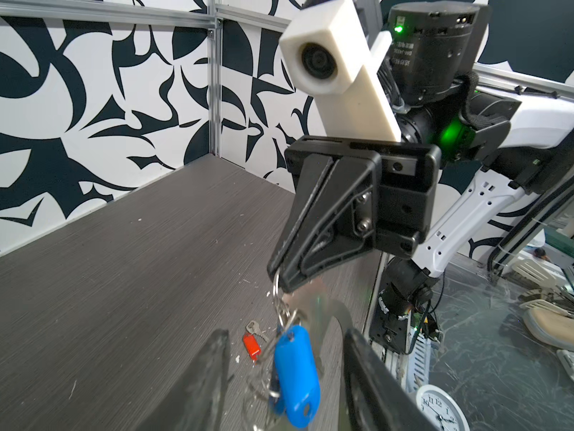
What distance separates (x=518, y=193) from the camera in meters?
0.378

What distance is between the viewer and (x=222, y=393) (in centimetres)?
8.7

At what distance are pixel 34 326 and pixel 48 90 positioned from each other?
1.397ft

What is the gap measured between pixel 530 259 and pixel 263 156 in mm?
860

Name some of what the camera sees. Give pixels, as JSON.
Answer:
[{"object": "blue-tagged key", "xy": [297, 376]}, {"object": "blurred strap", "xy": [325, 310]}]

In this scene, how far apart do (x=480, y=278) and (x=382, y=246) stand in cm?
71.4

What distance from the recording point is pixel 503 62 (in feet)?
1.694

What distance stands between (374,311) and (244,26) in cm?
83.7

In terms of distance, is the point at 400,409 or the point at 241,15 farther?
the point at 241,15

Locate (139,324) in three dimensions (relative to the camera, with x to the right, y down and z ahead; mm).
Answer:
(-271, 186, 445)

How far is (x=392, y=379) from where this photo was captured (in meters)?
0.067

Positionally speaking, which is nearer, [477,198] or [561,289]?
[477,198]

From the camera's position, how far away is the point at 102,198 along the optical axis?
66.1 cm

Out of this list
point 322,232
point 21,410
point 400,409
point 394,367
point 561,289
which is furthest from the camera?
point 561,289

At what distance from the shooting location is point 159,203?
693 mm

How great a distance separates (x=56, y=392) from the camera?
0.358 m

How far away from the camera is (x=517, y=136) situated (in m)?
0.278

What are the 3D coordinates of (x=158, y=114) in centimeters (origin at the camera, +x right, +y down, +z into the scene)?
(-39.3, -29.2, 72.0)
